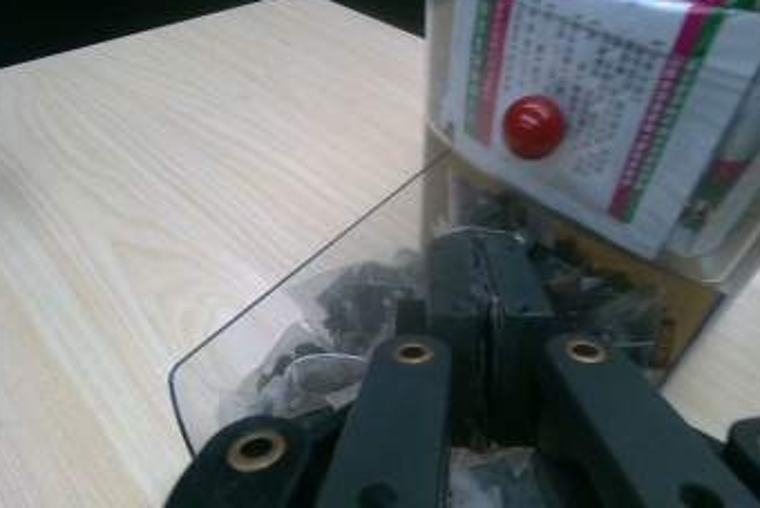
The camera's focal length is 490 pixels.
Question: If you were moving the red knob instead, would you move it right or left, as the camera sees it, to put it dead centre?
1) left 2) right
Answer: 1

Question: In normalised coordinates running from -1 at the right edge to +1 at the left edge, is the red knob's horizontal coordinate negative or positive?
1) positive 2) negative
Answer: 2

